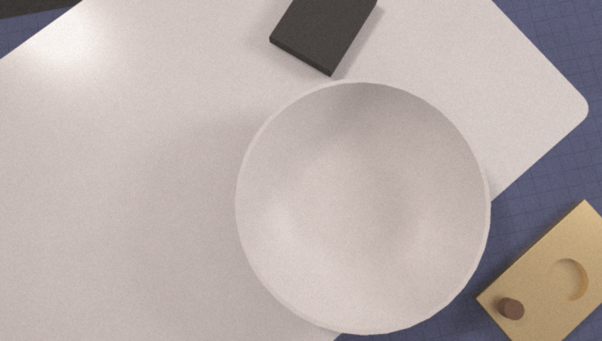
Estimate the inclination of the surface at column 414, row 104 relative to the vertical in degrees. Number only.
28
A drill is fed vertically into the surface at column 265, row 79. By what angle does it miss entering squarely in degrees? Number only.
0
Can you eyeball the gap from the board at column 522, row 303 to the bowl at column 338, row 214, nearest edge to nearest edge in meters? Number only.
0.039
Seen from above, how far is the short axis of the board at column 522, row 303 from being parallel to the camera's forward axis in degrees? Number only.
40
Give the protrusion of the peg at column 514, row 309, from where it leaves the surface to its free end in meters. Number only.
0.010
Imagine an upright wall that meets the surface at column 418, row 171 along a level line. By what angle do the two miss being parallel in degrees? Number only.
59
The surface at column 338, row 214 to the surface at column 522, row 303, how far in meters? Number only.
0.149
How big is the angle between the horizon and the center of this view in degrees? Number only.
82
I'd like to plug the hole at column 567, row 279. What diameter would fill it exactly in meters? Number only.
0.031
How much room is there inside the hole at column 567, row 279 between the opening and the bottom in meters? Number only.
0.005
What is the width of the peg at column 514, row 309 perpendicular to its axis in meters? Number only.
0.014
